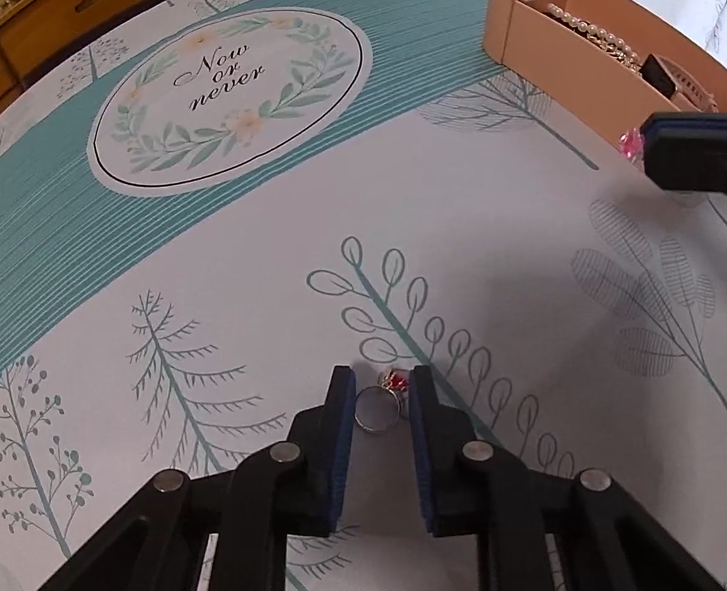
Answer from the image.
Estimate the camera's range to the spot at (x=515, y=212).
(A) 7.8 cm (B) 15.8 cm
(B) 15.8 cm
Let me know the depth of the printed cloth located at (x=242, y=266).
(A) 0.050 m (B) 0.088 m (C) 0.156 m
(C) 0.156 m
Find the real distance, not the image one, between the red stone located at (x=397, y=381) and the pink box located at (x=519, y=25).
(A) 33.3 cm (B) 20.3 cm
(B) 20.3 cm
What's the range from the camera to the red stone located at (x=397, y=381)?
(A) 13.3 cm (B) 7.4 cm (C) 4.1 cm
(A) 13.3 cm
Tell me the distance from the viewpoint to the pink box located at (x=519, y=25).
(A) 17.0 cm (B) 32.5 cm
(A) 17.0 cm
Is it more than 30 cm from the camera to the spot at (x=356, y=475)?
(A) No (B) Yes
(A) No
